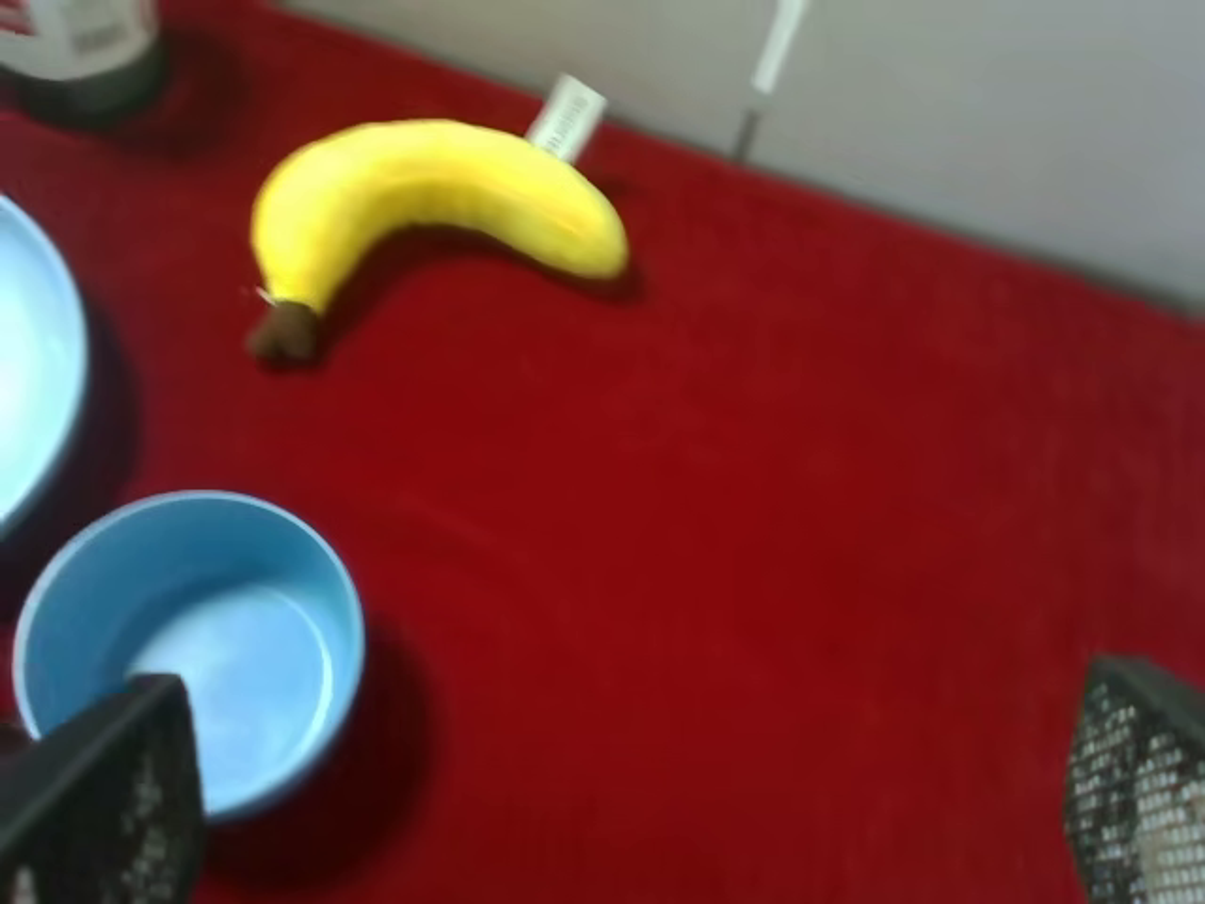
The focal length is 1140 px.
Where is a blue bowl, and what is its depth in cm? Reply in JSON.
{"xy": [211, 588], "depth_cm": 45.2}
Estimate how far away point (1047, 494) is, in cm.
54.6
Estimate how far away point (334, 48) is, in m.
0.592
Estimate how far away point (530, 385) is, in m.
0.524
